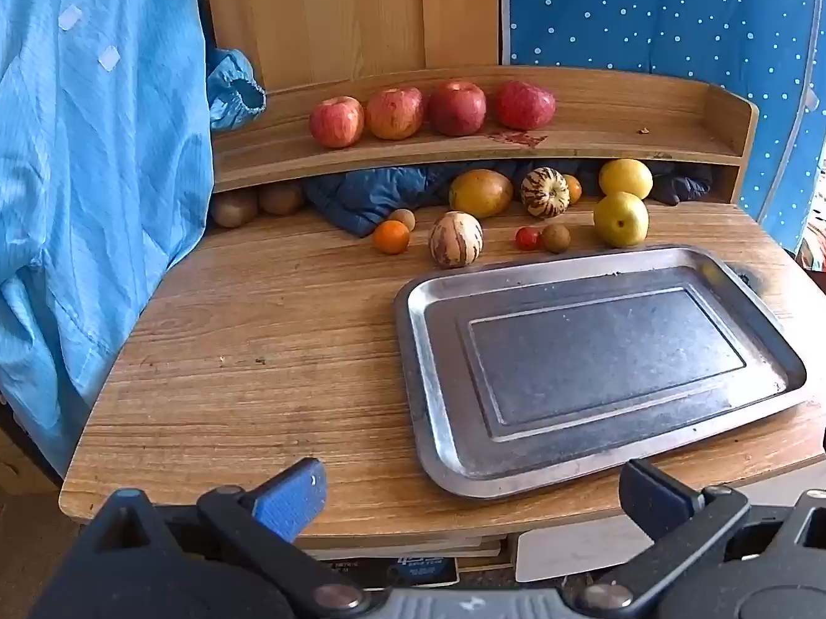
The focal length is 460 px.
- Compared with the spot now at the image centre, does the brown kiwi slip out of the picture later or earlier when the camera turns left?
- earlier
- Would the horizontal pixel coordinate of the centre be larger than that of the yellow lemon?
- no
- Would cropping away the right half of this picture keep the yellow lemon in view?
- no
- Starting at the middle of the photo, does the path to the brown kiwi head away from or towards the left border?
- away from
